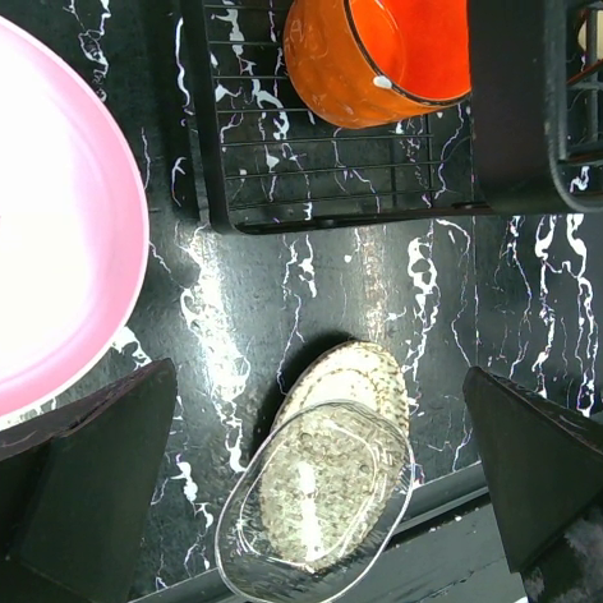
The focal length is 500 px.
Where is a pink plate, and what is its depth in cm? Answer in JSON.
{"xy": [35, 243], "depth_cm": 25.7}
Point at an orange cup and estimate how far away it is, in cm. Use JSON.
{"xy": [369, 63], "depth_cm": 21.1}
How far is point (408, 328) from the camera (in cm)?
37.7
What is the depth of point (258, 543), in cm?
34.2
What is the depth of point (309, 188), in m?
0.324
